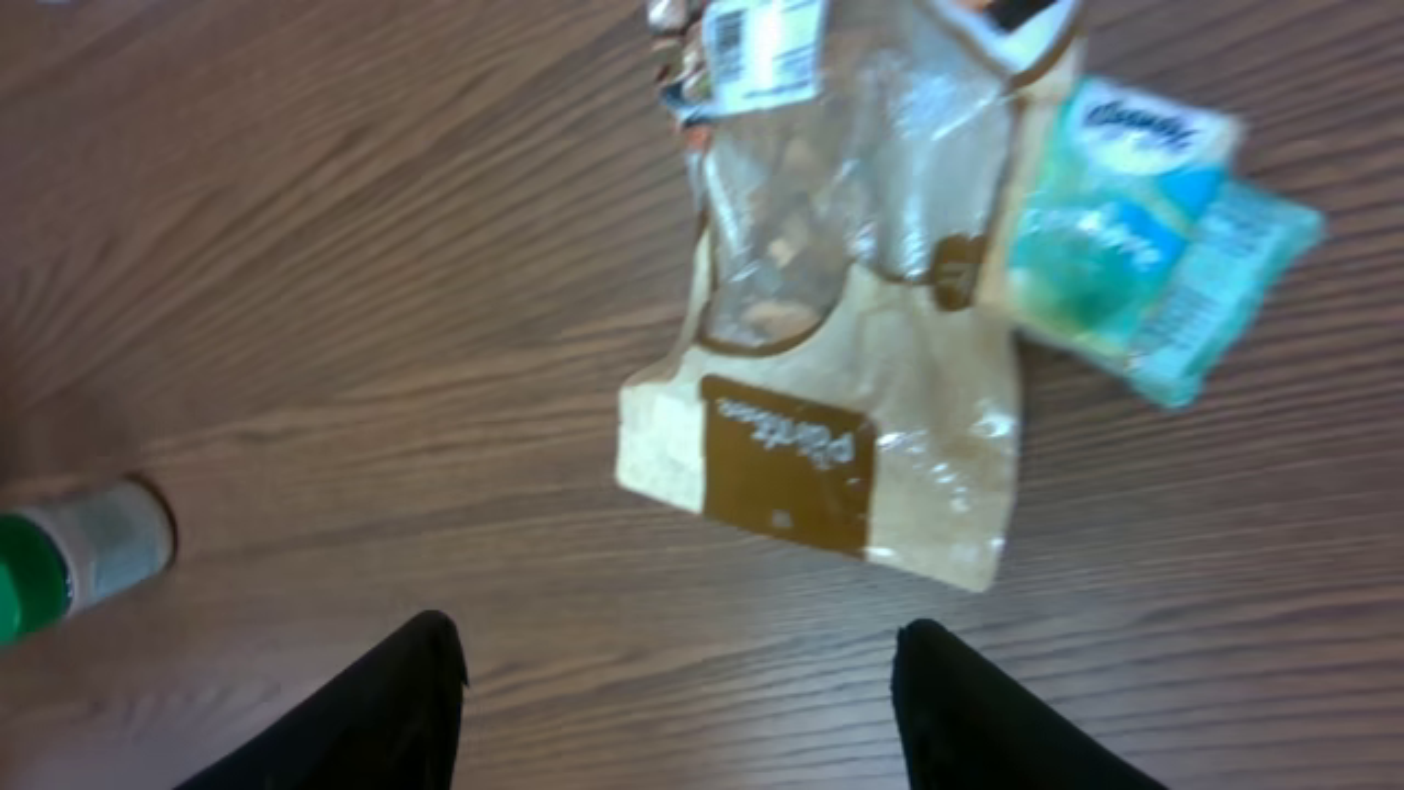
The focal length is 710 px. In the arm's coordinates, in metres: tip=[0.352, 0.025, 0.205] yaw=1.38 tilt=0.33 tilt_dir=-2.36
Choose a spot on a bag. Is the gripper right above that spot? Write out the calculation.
Bag: at (845, 396)
Where the gripper would land: (825, 387)
Gap right in the image ~ 0.006 m
Gap up in the image ~ -0.002 m
Image right, in the arm's axes = (cos(yaw), sin(yaw)) = (cos(1.38), sin(1.38)) = (0.190, 0.982)
Image up, in the arm's axes = (-sin(yaw), cos(yaw)) = (-0.982, 0.190)
Move = gap right * image right + gap up * image up = 0.006 * (0.190, 0.982) + (-0.002) * (-0.982, 0.190) = (0.003, 0.006) m
Target = tip + move = (0.352, 0.025) + (0.003, 0.006) = (0.355, 0.031) m
Length of the move = sqrt(0.003**2 + 0.006**2) = 0.007 m
Lined up (within 0.02 m)? 0.007 < 0.02, so yes
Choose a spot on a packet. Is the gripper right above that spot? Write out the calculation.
Packet: at (1152, 231)
Where the gripper would land: (825, 387)
Gap right in the image ~ 0.091 m
Gap up in the image ~ 0.054 m
Image right, in the arm's axes = (cos(yaw), sin(yaw)) = (cos(1.38), sin(1.38)) = (0.190, 0.982)
Image up, in the arm's axes = (-sin(yaw), cos(yaw)) = (-0.982, 0.190)
Move = gap right * image right + gap up * image up = 0.091 * (0.190, 0.982) + 0.054 * (-0.982, 0.190) = (-0.036, 0.100) m
Target = tip + move = (0.352, 0.025) + (-0.036, 0.100) = (0.316, 0.125) m
Length of the move = sqrt((-0.036)**2 + 0.100**2) = 0.106 m
Lined up (within 0.02 m)? 0.106 >= 0.02, so no
